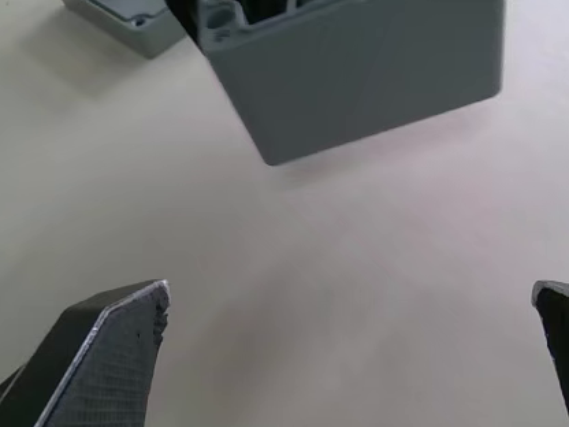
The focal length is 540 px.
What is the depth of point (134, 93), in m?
0.222
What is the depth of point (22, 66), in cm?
24.6
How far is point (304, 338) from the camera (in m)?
0.147
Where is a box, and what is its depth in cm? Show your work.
Position in the image: (359, 41)
Edges: (204, 52), (502, 52)
Span in the image = 502 - 204 = 298 px
Physical span ~ 5.9 cm
Depth = focal length * physical span / span in the image = 540 * 5.9 / 298 = 10.7 cm
